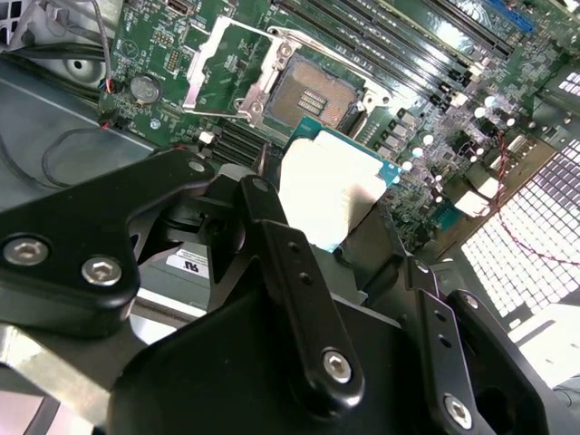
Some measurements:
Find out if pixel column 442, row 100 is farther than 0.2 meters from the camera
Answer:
Yes
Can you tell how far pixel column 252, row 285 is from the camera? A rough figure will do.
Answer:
9 centimeters
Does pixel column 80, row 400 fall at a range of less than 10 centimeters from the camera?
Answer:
Yes
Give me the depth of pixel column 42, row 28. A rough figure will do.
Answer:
26 centimeters
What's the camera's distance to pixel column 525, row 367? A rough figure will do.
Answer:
9 centimeters
